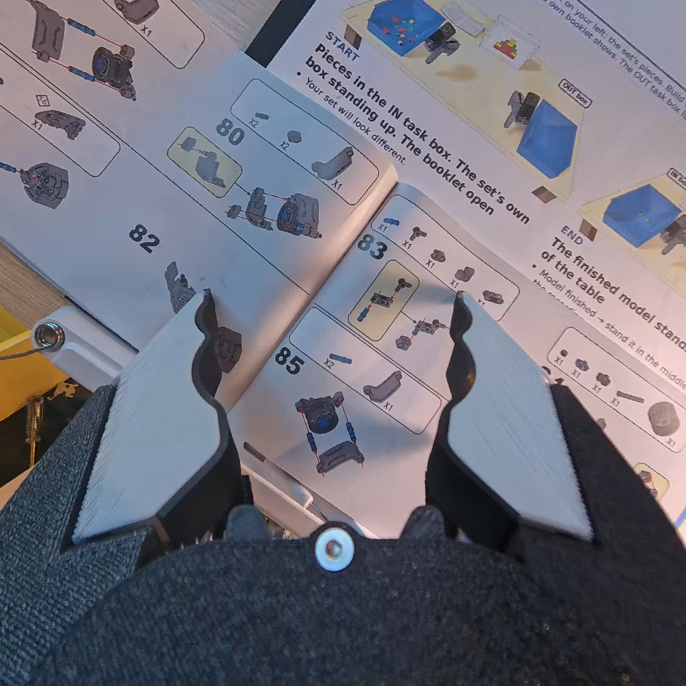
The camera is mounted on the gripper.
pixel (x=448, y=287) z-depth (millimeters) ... 146
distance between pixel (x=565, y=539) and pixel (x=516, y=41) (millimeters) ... 185
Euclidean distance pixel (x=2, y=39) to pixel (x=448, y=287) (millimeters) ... 194
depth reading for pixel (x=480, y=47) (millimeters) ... 141
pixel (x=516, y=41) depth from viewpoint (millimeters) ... 142
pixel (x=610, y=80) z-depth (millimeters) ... 147
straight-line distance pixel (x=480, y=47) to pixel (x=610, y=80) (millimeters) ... 59
